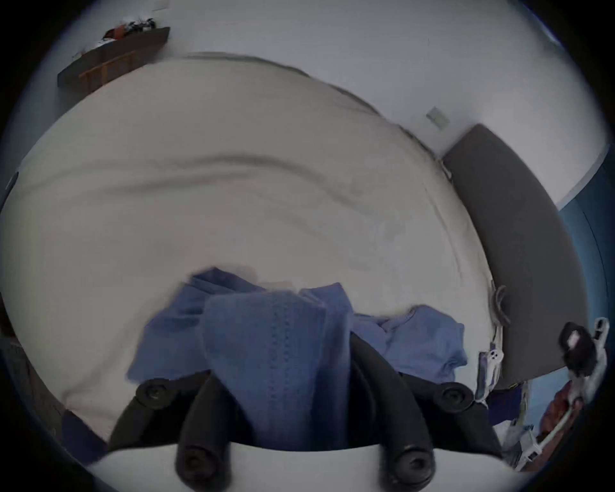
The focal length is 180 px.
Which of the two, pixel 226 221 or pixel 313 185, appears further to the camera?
pixel 313 185

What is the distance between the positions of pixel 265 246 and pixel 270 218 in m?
0.041

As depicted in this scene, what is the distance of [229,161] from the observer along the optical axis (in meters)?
0.241

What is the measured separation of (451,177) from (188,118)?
138.5 centimetres

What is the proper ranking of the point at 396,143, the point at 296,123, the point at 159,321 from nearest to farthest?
1. the point at 159,321
2. the point at 296,123
3. the point at 396,143

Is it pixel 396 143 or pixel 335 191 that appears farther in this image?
pixel 396 143

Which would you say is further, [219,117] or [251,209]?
[219,117]

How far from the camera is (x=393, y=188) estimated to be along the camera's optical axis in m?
0.414

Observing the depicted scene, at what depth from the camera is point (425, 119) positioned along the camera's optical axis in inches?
34.47

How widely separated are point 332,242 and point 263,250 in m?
0.096

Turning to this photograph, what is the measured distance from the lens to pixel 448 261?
15.20 inches

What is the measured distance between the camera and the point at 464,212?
0.725 metres

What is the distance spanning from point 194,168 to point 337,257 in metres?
0.238

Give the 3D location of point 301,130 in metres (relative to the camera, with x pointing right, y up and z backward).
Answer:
(-0.014, 0.268, -0.366)

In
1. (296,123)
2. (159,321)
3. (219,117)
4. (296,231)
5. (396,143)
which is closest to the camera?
(159,321)

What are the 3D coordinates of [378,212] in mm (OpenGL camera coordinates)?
(135, 65, -330)

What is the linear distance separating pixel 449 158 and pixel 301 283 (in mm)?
1462

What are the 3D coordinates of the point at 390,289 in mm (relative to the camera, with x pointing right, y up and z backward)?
(127, -65, -256)

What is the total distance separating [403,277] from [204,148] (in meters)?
0.392

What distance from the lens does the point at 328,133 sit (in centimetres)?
41.2

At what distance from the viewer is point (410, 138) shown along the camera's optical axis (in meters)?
0.918

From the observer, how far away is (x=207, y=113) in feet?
0.912

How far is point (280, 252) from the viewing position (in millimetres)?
210
